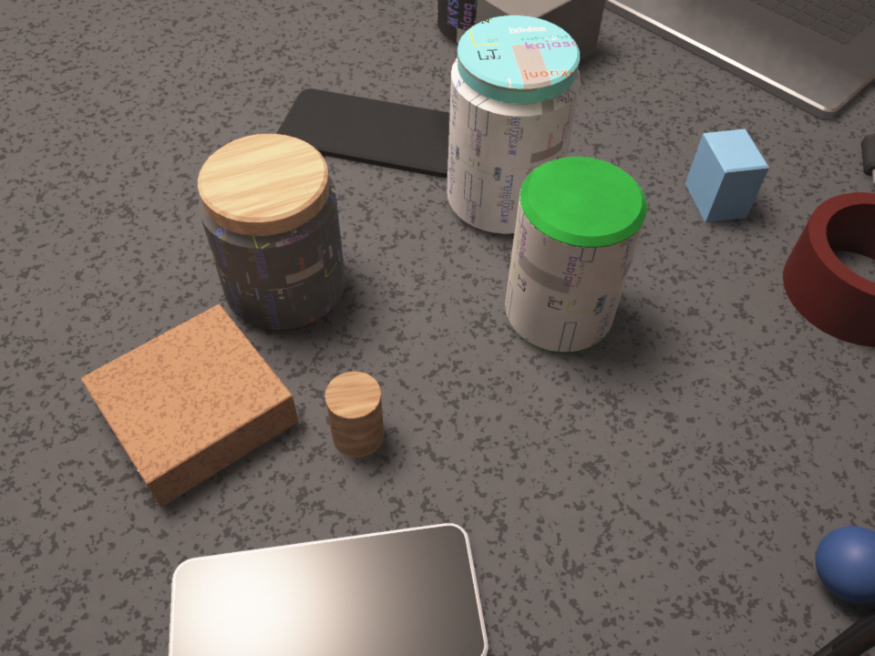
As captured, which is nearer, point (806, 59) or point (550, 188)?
point (550, 188)

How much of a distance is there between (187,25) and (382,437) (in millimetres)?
481

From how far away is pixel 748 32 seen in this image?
739 millimetres

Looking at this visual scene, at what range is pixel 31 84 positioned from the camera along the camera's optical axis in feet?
2.275

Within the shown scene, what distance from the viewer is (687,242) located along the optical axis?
59.4 cm

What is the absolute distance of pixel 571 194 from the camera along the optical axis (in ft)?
1.525

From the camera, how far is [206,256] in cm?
57.8

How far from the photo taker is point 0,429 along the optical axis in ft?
1.607

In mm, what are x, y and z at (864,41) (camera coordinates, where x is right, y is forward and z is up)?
(390, 734, 262)

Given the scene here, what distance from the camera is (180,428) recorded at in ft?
1.499

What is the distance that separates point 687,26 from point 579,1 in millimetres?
136

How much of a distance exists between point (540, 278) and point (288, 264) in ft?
0.498

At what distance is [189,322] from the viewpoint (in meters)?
0.503

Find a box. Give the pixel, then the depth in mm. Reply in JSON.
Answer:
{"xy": [190, 403], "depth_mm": 467}

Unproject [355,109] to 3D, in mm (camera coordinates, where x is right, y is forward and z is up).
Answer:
(-68, 667, 181)

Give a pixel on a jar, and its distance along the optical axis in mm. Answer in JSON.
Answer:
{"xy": [272, 230], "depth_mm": 463}

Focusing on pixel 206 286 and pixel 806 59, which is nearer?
pixel 206 286

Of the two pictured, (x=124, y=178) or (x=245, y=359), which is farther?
(x=124, y=178)

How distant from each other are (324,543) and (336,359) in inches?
5.08
